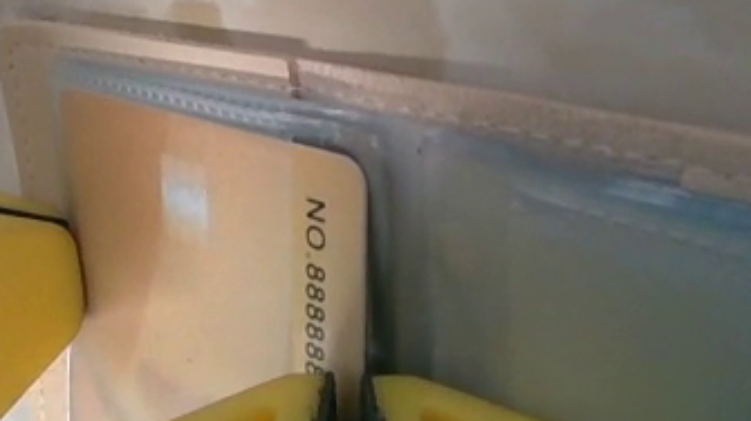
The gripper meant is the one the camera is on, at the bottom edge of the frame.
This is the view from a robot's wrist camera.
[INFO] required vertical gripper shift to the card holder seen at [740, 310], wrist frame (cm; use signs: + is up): 2.7
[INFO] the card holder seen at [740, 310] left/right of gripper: right
